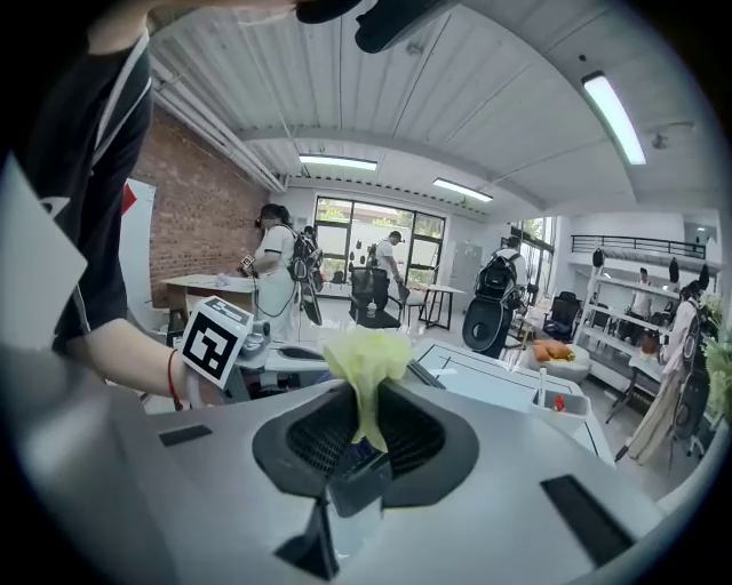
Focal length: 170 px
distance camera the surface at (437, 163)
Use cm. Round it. roughly 219 cm
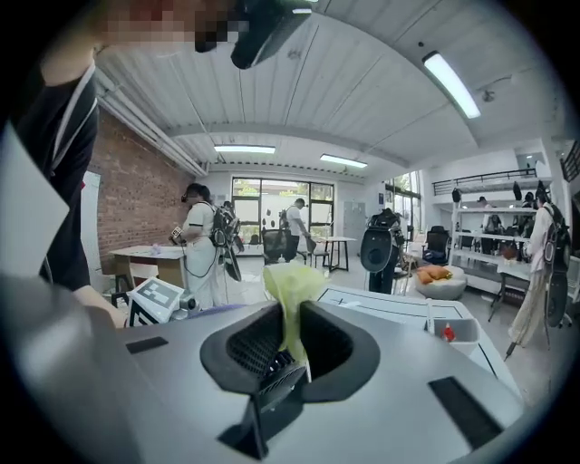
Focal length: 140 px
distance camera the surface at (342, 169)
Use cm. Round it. roughly 406 cm
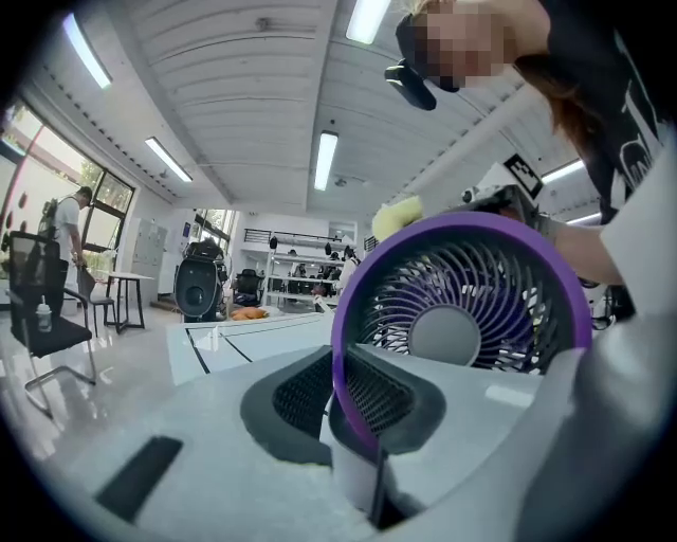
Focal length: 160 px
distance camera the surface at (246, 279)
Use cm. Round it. roughly 330 cm
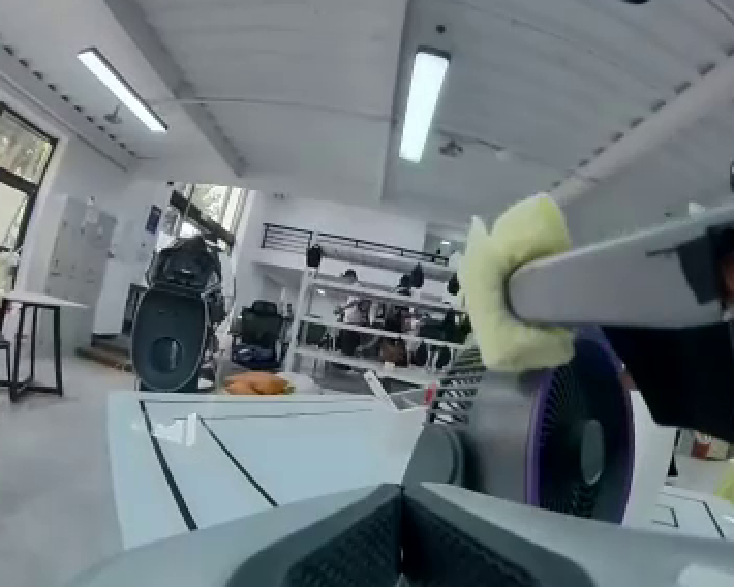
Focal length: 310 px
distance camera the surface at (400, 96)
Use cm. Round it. roughly 237 cm
